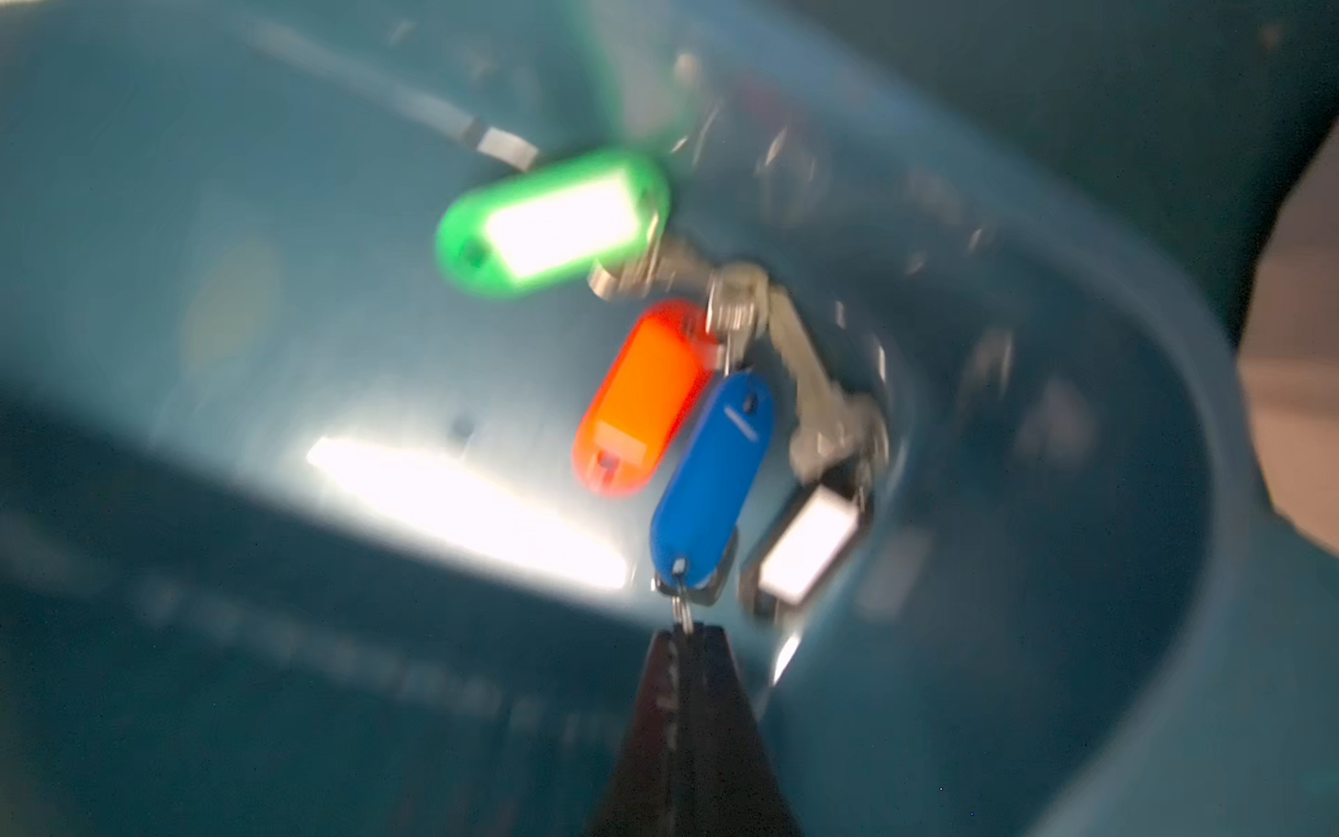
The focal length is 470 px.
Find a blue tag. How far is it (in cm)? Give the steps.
Position in the image: (732, 408)
Edges: (679, 463), (746, 495)
Size in the image = √((746 - 679)² + (495 - 463)²) = 74 px
Real size ≈ 1.7 cm
Distance = focal length × real size / size in the image = 470 × 1.7 / 74 = 10.8 cm
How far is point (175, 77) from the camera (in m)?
0.10
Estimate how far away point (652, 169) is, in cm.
10.3
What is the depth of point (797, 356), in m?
0.12
